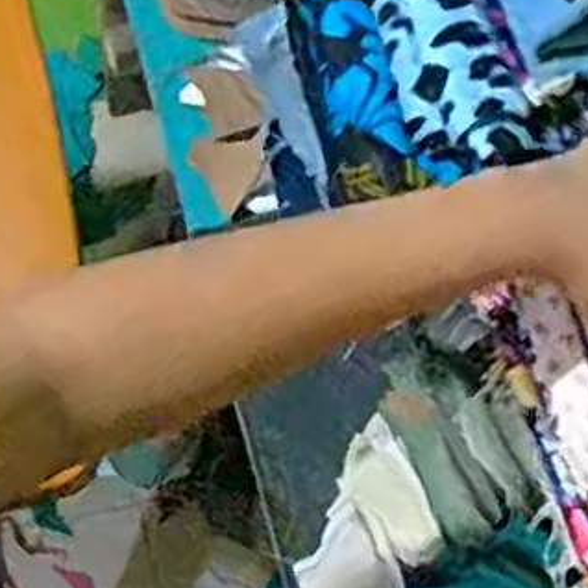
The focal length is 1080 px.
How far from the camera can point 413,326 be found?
82.4cm

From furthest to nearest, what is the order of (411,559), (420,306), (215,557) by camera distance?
(215,557), (411,559), (420,306)

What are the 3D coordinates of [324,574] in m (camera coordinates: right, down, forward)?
(0.021, 0.196, 0.752)

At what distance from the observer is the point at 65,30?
1487 millimetres

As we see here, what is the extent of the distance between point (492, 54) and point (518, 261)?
11.2cm

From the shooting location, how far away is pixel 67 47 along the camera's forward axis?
1.497 meters

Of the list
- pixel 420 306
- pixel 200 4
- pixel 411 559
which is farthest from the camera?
pixel 200 4

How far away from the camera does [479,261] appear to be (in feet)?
1.421

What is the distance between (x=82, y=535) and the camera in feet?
4.435

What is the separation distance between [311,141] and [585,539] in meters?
0.251

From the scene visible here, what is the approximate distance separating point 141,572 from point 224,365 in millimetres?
1039

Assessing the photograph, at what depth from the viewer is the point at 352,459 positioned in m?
0.775

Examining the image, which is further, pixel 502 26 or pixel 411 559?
pixel 411 559

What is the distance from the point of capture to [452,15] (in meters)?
0.502

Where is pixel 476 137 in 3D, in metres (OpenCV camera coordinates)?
(0.078, -0.068, 0.487)

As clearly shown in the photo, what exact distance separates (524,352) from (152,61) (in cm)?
52.4

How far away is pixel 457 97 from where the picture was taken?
19.25 inches

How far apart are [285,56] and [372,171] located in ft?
0.339

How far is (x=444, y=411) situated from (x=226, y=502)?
0.650 metres

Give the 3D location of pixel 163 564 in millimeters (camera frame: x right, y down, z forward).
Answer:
(-167, 349, 1363)

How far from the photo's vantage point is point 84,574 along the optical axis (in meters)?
1.342

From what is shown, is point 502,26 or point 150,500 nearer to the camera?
point 502,26

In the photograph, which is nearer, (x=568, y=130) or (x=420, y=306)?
(x=420, y=306)
